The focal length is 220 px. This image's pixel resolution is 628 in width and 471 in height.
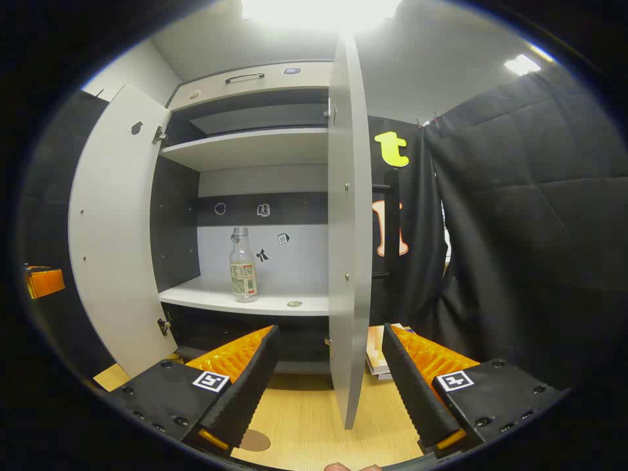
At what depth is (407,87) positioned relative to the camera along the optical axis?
1130 mm

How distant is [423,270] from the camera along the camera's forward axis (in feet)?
3.170

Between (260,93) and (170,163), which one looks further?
(170,163)

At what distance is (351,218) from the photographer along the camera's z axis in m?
0.171

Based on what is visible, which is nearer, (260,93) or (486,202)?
(260,93)

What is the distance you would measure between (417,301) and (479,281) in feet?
1.224

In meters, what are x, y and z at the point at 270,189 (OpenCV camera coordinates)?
(-0.144, -0.171, 0.659)

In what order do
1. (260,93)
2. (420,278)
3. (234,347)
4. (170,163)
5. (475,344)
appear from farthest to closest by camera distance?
(420,278)
(475,344)
(170,163)
(260,93)
(234,347)

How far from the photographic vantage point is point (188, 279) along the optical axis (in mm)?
614

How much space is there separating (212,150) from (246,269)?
1.154ft

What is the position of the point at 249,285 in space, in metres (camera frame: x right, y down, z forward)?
(-0.137, 0.118, 0.415)

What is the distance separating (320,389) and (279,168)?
83.0cm

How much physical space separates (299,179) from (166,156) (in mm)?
434

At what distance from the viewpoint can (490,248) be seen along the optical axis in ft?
2.060

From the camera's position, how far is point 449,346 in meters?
0.761

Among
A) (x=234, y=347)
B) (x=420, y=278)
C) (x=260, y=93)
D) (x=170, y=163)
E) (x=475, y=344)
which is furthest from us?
(x=420, y=278)

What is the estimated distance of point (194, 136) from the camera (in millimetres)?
549

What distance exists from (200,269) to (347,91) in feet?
2.452

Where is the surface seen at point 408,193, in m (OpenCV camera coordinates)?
(0.493, -0.256, 0.998)

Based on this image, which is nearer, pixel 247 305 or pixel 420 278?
pixel 247 305

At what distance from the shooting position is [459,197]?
81.8 centimetres

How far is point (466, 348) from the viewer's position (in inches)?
25.68

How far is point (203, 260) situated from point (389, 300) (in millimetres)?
862
